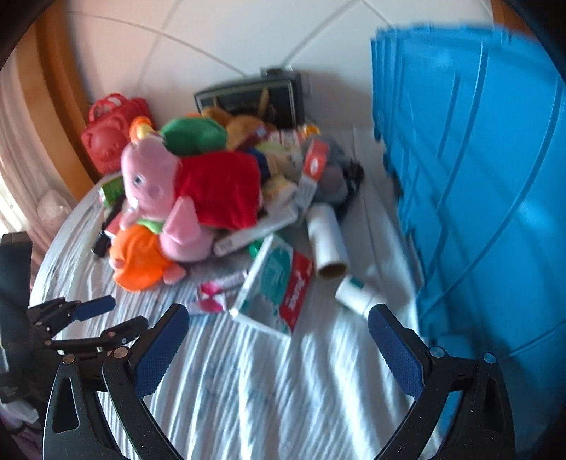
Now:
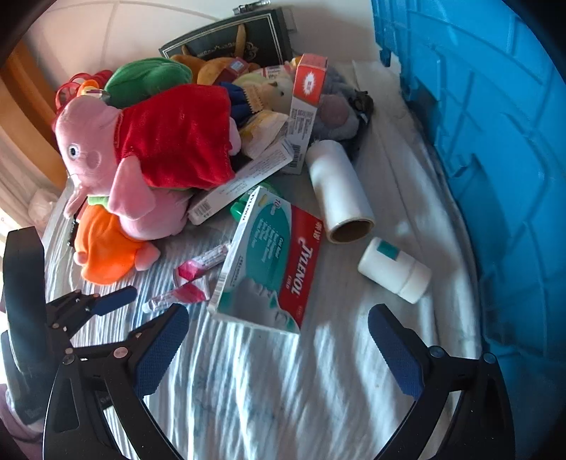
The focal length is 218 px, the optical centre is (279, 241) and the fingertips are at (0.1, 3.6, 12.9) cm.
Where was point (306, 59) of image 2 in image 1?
[314, 147]
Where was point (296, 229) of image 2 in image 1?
[295, 266]
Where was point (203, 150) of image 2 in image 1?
[240, 204]
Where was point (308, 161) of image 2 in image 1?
[307, 219]
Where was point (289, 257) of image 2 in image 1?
[288, 284]
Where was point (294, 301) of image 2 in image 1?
[289, 313]
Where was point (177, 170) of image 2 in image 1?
[218, 214]
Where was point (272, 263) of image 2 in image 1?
[277, 286]
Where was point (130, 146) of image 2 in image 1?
[188, 190]
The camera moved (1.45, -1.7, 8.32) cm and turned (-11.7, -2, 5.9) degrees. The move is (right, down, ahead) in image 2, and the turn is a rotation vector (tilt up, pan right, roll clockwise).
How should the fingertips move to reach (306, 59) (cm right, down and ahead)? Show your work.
Same point in image 1: (314, 147)
Lens distortion: too large to triangulate
Depth by eye ≈ 12.8 cm
Right of the camera ≈ 2.2 cm
Down from the camera ≈ -14.5 cm
Offset = (right, down, depth) - fingertips = (2.2, -14.5, 12.8) - (0.1, 3.6, 12.9) = (2.1, -18.1, -0.1) cm
Between the fingers? no
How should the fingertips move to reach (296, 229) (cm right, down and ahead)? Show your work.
Same point in image 1: (295, 266)
Lens distortion: small
With the camera's turn undone = (295, 266) rotated by (11.7, 2, -5.9) degrees = (303, 219)
Parallax in y = 219 - 229 = -10 px
Pixels from centre = 219 - 241 = -22 px
Depth = (focal length × move down - pixels from centre × move ahead) / parallax = (218 × (-1.7) - (-22) × 8.32) / (-10) = (-370.6 - (-183.04)) / (-10) = -187.56 / (-10) = 18.8 cm
Right of the camera = (x - centre x) × depth / focal length = (296 - 279) × 18.8 / 218 = 1.5 cm
Down from the camera = (y - centre y) × depth / focal length = (229 - 241) × 18.8 / 218 = -1.0 cm
Offset = (right, down, depth) - fingertips = (1.5, -1.0, 18.8) - (0.1, 3.6, 12.9) = (1.4, -4.6, 5.9) cm
Between the fingers? no
